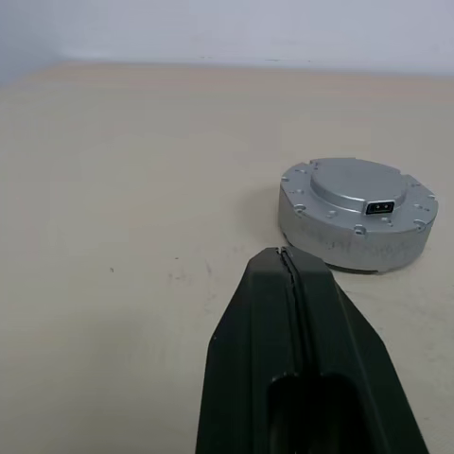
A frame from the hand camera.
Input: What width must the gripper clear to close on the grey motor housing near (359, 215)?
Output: 80 mm, roughly.
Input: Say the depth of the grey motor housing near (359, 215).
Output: That's 192 mm.
